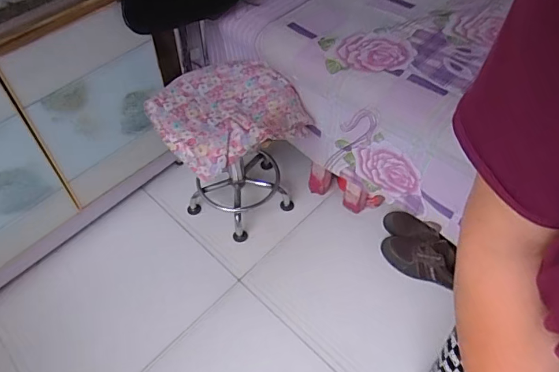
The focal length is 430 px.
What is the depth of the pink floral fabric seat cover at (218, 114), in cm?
115.8
